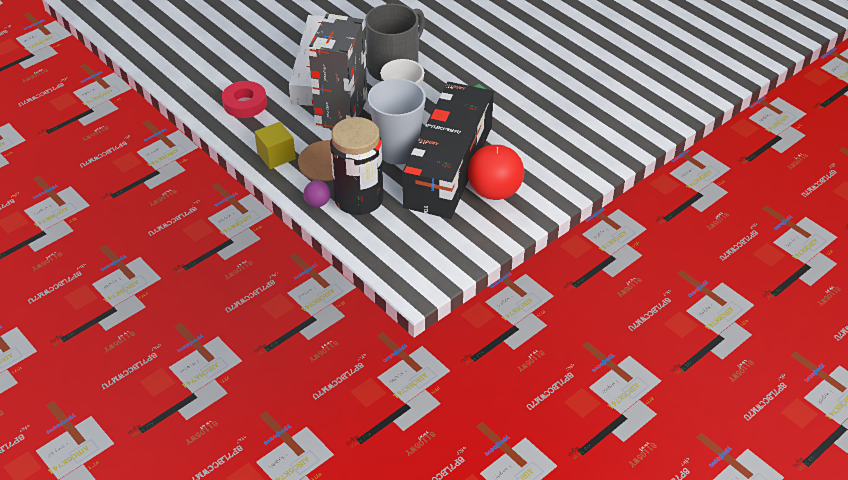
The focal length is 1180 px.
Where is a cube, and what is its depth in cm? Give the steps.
Pixel: (275, 145)
Endpoints: (267, 126), (282, 163)
Span in the image = √((282 − 267)² + (163 − 126)²) = 40 px
True span ≈ 6.1 cm
Depth = focal length × true span / span in the image = 1180 × 6.1 / 40 = 179.9 cm
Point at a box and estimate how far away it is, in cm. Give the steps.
Pixel: (447, 150)
Endpoints: (420, 136), (470, 158)
Span in the image = √((470 − 420)² + (158 − 136)²) = 55 px
True span ≈ 8.2 cm
Depth = focal length × true span / span in the image = 1180 × 8.2 / 55 = 175.9 cm
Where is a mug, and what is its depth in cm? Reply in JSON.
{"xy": [392, 44], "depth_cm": 189.3}
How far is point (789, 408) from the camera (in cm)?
255.7
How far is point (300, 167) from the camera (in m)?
1.803
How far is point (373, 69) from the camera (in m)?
1.946
